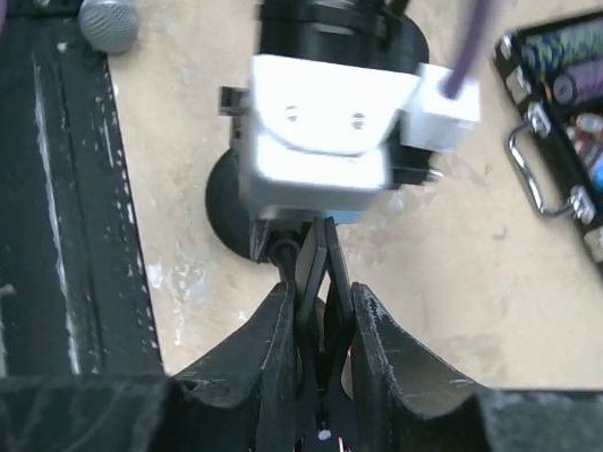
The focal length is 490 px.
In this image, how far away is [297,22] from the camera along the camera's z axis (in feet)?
0.692

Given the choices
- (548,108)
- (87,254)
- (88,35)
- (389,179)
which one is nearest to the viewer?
(389,179)

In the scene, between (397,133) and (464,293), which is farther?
(464,293)

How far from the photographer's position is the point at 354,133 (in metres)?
0.147

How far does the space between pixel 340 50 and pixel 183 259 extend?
0.274m

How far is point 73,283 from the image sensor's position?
414 millimetres

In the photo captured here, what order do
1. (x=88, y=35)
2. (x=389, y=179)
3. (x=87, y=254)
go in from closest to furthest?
(x=389, y=179)
(x=87, y=254)
(x=88, y=35)

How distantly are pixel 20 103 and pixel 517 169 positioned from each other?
0.481 meters

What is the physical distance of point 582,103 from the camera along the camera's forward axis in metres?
0.504

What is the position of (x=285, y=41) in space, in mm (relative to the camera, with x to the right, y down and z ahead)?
(-7, -80, 214)

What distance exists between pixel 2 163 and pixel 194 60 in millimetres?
195

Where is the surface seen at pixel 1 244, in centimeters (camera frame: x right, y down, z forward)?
(-24.5, 1.5, 41.5)

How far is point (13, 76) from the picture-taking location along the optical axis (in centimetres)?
45.8

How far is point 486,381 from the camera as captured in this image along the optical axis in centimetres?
43.7

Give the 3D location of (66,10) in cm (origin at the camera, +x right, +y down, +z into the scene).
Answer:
(-22.3, -20.5, 48.1)

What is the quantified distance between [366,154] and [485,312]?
0.360 m

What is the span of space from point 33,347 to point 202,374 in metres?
0.372

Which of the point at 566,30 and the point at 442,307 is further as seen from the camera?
the point at 566,30

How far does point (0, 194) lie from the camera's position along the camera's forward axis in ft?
1.399

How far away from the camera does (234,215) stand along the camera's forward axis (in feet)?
1.381

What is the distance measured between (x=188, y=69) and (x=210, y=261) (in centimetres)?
19.3

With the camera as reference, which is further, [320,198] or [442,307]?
[442,307]

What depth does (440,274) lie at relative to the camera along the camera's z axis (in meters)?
0.461
